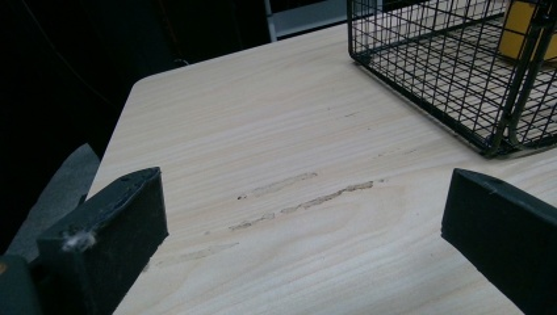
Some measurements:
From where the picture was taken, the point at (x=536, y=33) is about 13cm away.
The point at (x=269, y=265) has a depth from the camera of 15cm.
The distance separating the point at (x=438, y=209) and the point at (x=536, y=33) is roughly 9cm.
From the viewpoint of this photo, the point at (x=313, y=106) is 27cm away.
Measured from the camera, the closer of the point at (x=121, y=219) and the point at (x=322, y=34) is the point at (x=121, y=219).
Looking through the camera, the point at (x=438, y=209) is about 15cm away.
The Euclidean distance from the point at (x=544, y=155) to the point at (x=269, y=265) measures 17cm.
